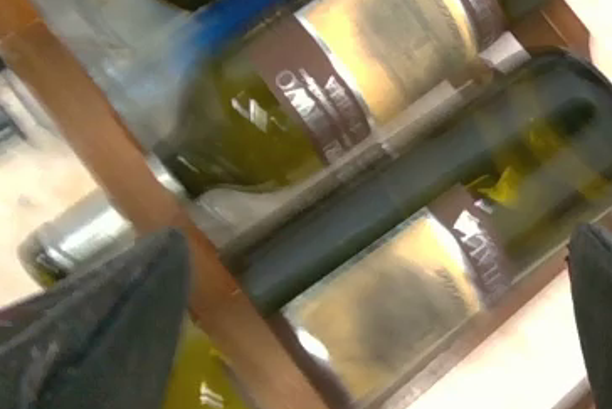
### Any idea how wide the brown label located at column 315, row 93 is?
2.7 centimeters

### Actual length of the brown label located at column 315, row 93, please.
6.1 centimeters

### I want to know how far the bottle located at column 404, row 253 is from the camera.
23.0 centimeters

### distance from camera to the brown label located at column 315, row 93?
29.3 centimeters

